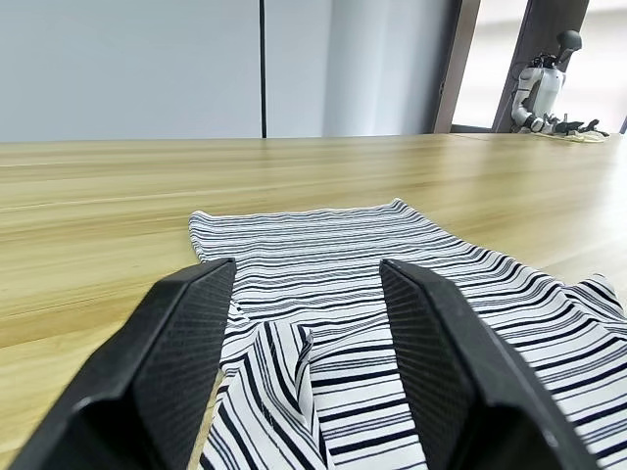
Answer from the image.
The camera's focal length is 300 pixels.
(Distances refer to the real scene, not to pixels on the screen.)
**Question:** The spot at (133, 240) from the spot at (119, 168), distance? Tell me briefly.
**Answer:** Around 0.294m, point to point.

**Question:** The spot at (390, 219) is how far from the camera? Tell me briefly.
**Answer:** The spot at (390, 219) sits about 0.397m away.

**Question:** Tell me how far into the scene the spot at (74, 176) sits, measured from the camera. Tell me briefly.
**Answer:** Depth: 0.463m.

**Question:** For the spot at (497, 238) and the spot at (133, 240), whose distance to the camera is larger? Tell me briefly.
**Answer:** The spot at (497, 238) is the farther one.

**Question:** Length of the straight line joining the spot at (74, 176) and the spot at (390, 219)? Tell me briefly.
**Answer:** That's roughly 0.487m.

